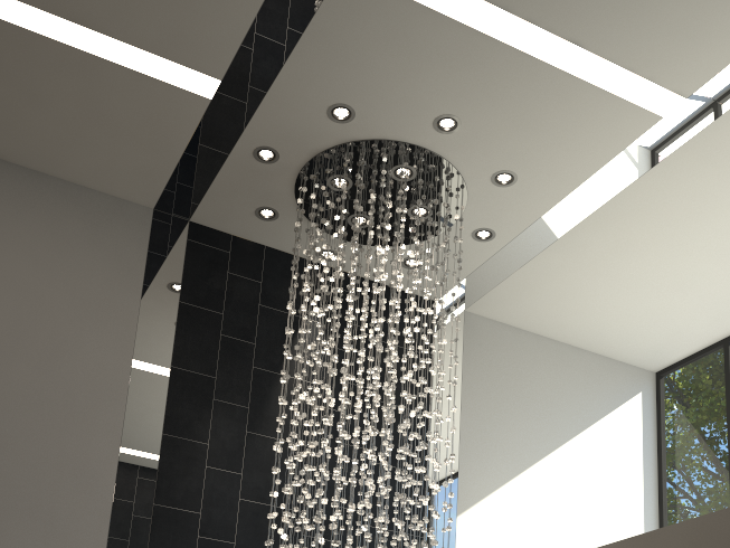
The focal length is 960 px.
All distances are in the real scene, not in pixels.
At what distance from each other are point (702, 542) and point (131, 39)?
4.64 metres

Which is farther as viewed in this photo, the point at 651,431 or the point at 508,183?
the point at 651,431

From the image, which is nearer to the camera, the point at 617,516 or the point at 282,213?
the point at 282,213

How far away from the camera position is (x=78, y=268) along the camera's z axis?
24.5 ft

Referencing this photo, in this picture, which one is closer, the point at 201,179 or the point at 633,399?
the point at 201,179

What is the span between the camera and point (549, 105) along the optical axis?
6803 mm

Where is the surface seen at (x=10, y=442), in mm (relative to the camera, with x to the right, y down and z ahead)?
(-2478, 1137, 6621)

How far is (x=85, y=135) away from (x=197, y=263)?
1.28 meters

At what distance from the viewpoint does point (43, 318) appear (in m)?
7.16

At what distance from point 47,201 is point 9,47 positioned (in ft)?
4.30

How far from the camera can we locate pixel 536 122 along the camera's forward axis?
6946 millimetres

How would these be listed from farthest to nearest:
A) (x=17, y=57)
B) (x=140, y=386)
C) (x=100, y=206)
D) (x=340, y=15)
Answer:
(x=100, y=206), (x=140, y=386), (x=17, y=57), (x=340, y=15)

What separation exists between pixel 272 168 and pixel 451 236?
1569 millimetres

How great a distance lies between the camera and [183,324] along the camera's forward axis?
7681 mm

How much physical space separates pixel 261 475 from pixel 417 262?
2.04 m

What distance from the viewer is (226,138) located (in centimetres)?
725

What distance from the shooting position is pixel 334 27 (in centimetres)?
634

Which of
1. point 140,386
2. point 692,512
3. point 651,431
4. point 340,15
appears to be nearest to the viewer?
point 340,15

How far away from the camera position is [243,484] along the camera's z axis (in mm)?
7291

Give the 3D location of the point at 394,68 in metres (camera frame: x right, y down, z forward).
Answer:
(0.18, -1.23, 6.60)

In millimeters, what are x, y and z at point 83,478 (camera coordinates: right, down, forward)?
(-2019, 1416, 6739)

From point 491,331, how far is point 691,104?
3.02m

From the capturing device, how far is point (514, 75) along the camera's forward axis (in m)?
6.60
